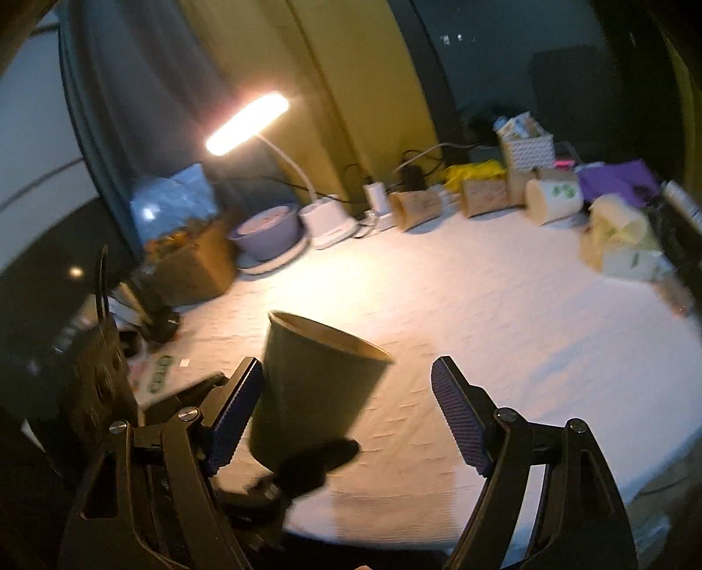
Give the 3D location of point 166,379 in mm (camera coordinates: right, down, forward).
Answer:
(-302, 154, 358)

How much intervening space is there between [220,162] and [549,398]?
2.456 feet

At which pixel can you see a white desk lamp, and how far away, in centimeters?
(248, 125), 35.7 centimeters

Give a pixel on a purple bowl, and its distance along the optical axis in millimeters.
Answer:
(265,230), 503 millimeters

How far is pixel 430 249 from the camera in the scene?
16.09 inches

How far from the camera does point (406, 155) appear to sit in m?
0.492

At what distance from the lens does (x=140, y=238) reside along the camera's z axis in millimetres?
533

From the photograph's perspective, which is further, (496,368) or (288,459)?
(496,368)

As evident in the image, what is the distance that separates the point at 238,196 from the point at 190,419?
0.669 m

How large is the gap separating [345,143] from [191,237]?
0.383m

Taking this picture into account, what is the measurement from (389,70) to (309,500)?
640 millimetres

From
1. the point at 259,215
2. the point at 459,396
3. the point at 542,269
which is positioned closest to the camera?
the point at 459,396

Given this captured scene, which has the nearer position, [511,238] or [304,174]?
[511,238]

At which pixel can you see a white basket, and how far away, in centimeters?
(528, 151), 36.8 centimeters

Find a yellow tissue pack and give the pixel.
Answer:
[623, 239]

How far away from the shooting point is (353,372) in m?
0.108

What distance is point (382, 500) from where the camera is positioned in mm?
155

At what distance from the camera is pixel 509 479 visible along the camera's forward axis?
0.044m

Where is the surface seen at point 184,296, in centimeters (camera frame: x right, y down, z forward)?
(-37.0, 2.0, 53.5)

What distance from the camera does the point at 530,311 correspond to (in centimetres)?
23.8

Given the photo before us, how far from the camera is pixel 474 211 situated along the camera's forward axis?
1.366 ft
